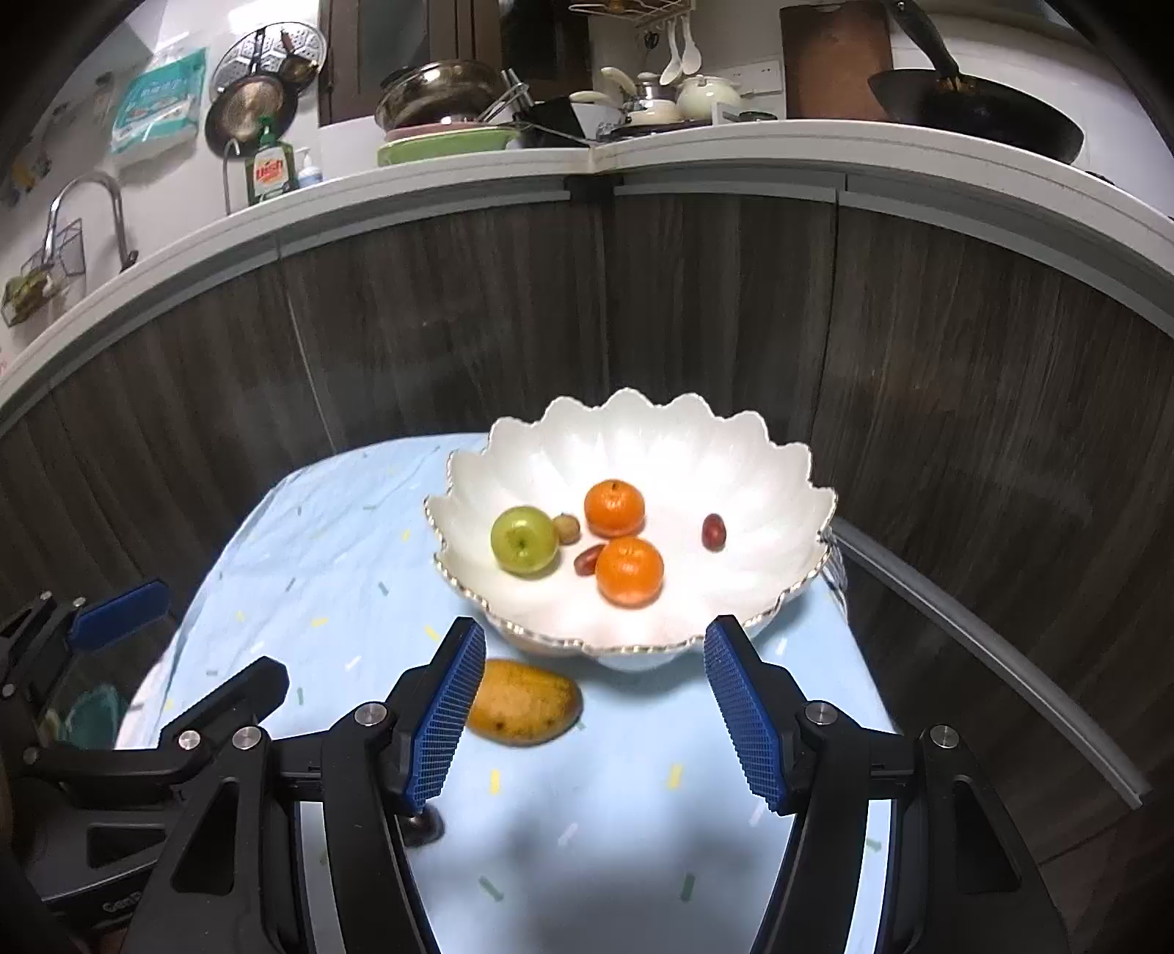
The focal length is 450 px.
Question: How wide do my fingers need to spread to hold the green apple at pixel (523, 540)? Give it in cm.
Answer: Approximately 4.9 centimetres

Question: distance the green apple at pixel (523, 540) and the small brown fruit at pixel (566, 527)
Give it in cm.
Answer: Approximately 4.5 centimetres

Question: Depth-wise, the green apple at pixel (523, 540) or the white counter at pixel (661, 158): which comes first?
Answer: The green apple

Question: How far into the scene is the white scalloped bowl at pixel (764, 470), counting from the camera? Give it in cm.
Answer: Approximately 35.4 centimetres

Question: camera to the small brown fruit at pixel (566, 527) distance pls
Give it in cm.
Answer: Approximately 34.1 centimetres

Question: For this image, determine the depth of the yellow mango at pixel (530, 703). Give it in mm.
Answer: Approximately 222 millimetres

